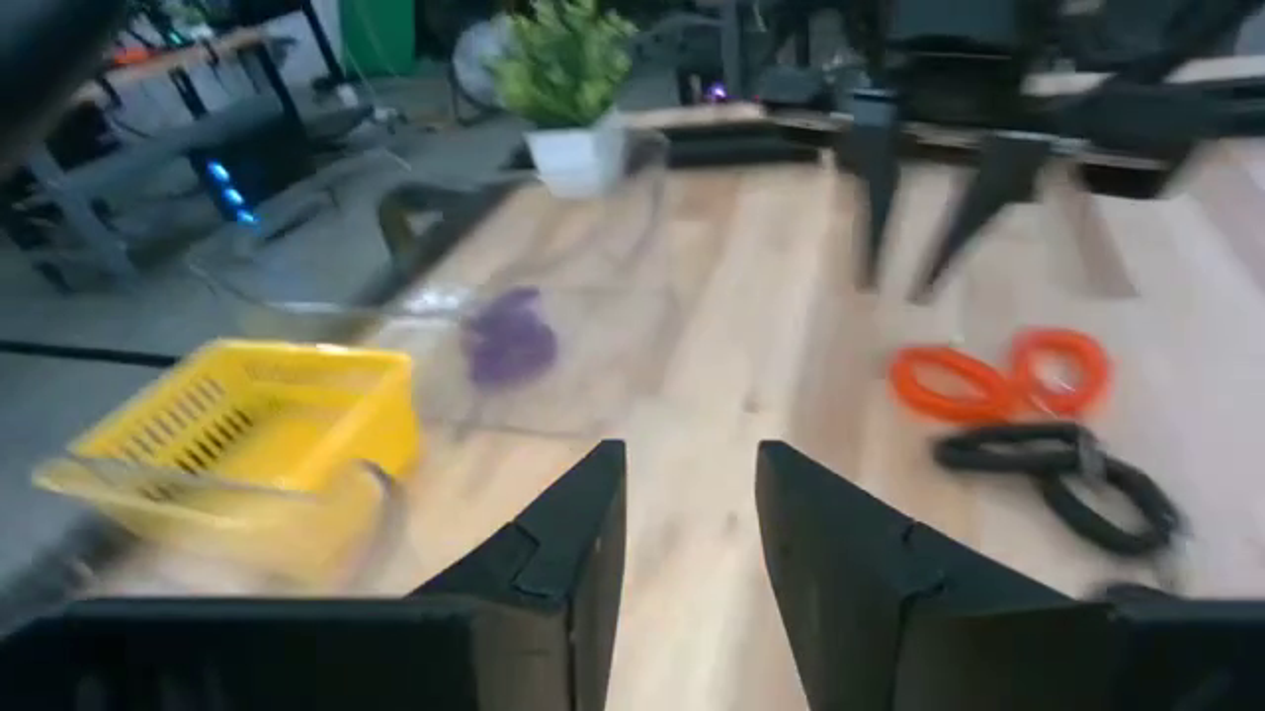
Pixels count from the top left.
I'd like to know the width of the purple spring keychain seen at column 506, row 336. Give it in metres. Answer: about 0.055 m
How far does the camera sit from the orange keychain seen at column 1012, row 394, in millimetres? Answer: about 306 mm
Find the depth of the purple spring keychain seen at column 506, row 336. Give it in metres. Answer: about 0.415 m
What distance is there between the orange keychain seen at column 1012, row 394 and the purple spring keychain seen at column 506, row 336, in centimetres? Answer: about 28.8 cm
